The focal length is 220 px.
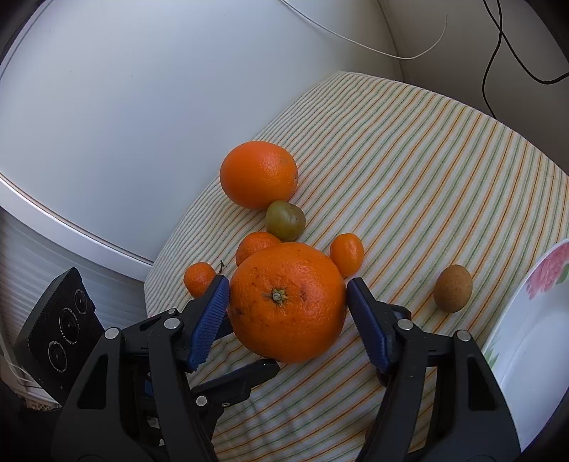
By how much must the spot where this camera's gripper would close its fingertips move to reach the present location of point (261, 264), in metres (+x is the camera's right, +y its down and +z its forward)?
(-0.013, -0.017, -0.023)

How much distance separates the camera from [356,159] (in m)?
0.162

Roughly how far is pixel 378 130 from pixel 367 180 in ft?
0.177

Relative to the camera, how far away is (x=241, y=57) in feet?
0.639

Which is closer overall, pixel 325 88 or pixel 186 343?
pixel 186 343

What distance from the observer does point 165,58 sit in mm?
152

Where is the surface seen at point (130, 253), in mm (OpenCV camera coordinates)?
(-217, 41, 248)

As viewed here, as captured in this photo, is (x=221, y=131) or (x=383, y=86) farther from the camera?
(x=221, y=131)

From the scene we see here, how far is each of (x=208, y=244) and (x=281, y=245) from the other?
11.7 cm

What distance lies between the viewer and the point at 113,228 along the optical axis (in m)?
0.217

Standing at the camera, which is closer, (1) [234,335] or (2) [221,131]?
(1) [234,335]

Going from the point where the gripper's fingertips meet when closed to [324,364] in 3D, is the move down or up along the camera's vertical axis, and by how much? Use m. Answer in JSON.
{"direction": "down", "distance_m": 0.045}

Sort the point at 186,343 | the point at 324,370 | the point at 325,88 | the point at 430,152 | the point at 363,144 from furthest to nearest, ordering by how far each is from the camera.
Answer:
the point at 325,88, the point at 363,144, the point at 430,152, the point at 324,370, the point at 186,343

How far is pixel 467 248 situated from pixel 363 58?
1.108ft

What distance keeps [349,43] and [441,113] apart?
0.702 feet

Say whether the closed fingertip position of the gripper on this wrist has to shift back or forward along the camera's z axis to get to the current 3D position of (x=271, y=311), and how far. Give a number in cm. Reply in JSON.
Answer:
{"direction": "back", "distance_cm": 3.5}

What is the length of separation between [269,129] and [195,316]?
0.757 feet

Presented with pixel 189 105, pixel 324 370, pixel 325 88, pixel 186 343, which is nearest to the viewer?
pixel 186 343

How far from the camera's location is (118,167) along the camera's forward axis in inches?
7.38

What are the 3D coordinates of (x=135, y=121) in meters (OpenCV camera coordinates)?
(-0.161, -0.110, 0.173)

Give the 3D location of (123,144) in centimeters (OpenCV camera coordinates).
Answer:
(-17.7, -8.7, 17.8)

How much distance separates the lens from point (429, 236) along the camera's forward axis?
110mm

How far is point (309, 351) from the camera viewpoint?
0.094 m

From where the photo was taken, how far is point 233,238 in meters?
0.191

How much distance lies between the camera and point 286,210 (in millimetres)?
148

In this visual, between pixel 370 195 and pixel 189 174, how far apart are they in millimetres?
209

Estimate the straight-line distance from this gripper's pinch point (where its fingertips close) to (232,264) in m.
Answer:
0.066
